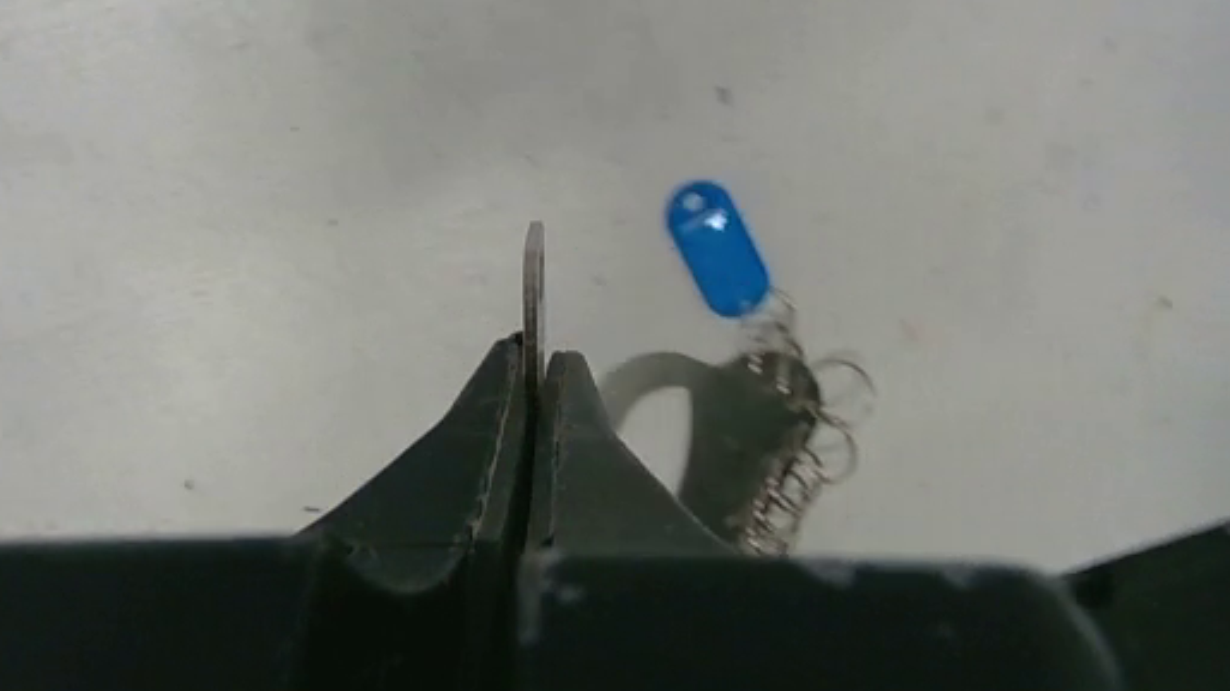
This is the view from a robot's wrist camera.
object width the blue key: 0.02 m
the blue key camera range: 0.30 m
